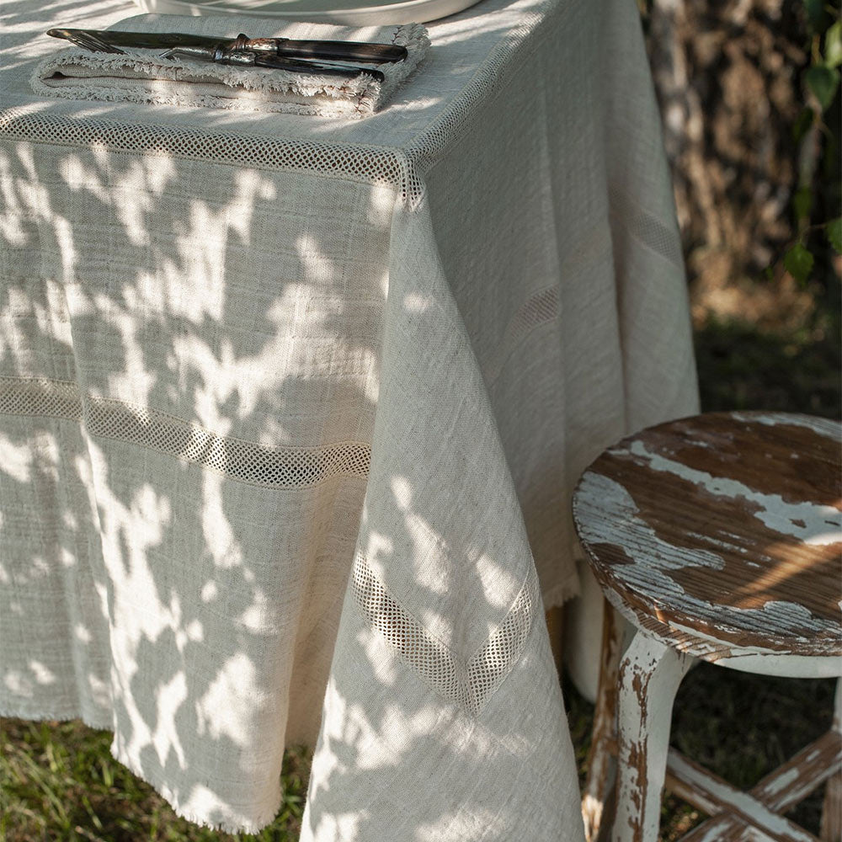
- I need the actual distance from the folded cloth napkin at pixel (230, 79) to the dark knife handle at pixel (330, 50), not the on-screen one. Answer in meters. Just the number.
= 0.068
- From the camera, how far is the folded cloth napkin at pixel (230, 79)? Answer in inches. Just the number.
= 39.0
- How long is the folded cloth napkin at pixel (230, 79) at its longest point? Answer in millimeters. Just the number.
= 227
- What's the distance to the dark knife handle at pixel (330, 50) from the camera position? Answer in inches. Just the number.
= 40.1
